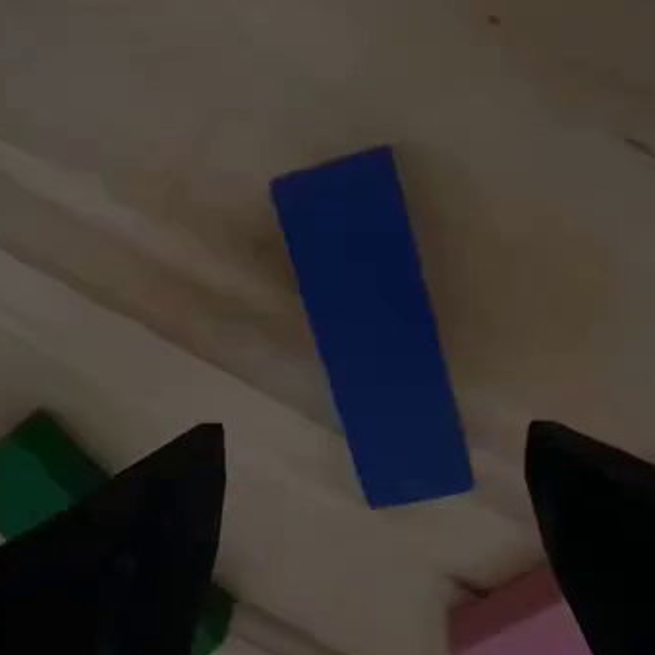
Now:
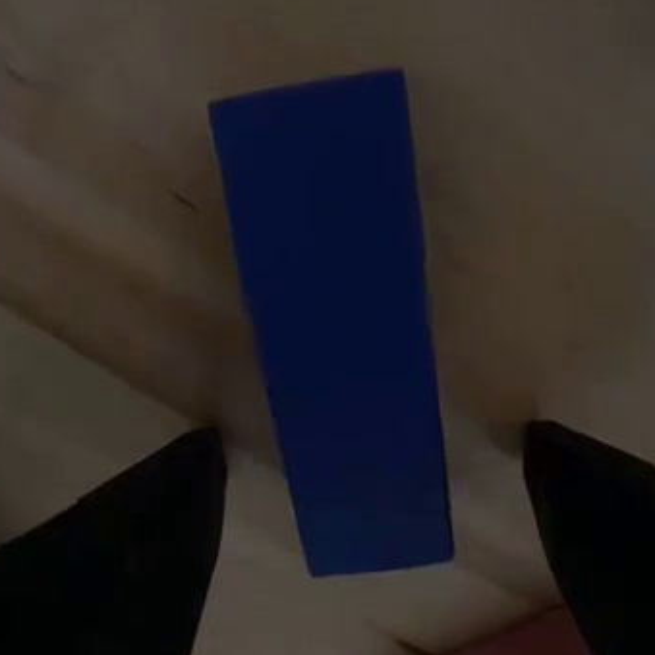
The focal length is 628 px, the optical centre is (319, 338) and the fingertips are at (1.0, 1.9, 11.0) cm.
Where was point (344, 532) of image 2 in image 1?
[392, 472]
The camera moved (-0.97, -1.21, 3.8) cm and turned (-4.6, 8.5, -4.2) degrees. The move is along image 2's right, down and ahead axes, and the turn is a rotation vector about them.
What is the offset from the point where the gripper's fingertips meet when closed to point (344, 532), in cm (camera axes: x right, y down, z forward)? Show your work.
Match in image 1: (392, 472)
Lens distortion: small
Without the rotation = (392, 472) rotated by (4.6, -8.5, 4.2) degrees = (290, 421)
Shift in y = 421 - 532 = -111 px
Pixels from centre = 421 - 338 = 83 px
Depth = (focal length * move down - pixels from centre * move ahead) / shift = (628 * (-1.21) - 83 * 3.8) / (-111) = (-759.88 - 315.4) / (-111) = -1075.28 / (-111) = 9.7 cm
Right of the camera = (x - centre x) * depth / focal length = (344 - 319) * 9.7 / 628 = 0.4 cm
Down from the camera = (y - centre y) * depth / focal length = (532 - 338) * 9.7 / 628 = 3.0 cm
From the fingertips = (right, down, depth) - fingertips = (0.4, 3.0, 9.7) - (1.0, 1.9, 11.0) = (-0.6, 1.1, -1.3) cm
Between the fingers? yes
